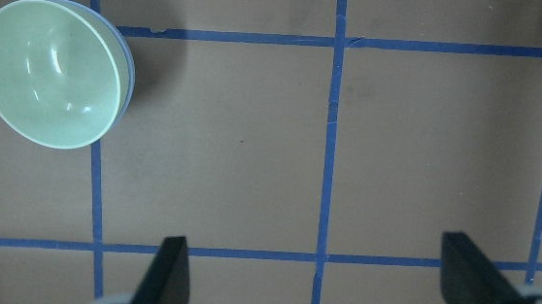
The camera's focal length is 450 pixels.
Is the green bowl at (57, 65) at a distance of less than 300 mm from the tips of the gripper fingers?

no

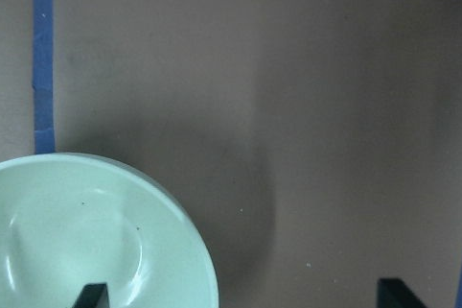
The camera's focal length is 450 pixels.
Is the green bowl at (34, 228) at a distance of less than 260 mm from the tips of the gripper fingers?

yes

